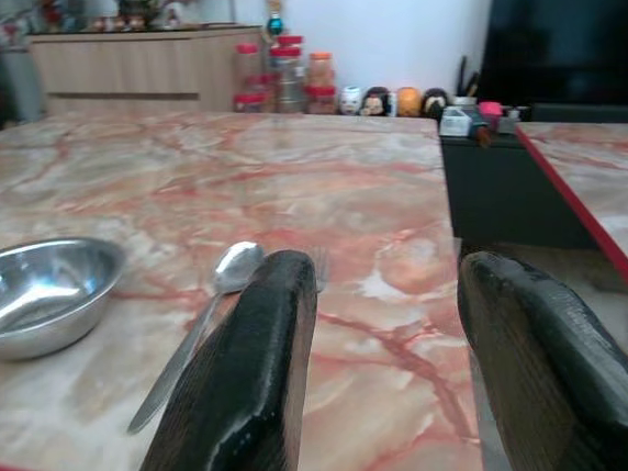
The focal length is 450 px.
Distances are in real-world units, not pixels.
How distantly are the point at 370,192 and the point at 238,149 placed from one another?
28.3 cm

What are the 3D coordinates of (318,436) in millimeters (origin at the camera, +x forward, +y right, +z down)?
(229, 3, 105)

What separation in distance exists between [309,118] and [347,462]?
0.816 meters

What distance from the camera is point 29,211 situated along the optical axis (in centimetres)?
50.4

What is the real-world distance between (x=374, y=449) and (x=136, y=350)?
6.51 inches

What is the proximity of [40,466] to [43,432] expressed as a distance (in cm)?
2.2

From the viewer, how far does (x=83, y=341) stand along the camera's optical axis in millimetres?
297

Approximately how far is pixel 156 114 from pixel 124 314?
0.786 metres

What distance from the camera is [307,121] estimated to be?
0.912 meters

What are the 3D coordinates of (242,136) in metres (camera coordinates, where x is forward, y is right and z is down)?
(0.804, -0.131, -0.180)

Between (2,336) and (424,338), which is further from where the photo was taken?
(424,338)

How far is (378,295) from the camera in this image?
0.341m

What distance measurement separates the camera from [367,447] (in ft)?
0.729

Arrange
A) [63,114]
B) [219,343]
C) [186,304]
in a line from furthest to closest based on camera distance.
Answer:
[63,114]
[186,304]
[219,343]

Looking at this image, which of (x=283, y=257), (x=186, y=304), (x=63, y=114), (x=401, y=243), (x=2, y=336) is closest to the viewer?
(x=283, y=257)

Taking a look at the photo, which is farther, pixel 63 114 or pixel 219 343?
pixel 63 114

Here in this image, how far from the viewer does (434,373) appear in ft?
0.874

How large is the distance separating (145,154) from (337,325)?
0.530m

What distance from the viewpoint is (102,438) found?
0.755 feet

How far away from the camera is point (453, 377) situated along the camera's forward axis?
263mm

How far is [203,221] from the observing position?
1.539 feet

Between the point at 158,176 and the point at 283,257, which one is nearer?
the point at 283,257

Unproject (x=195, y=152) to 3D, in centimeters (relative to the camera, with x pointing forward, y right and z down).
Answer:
(71.7, -19.1, -13.5)
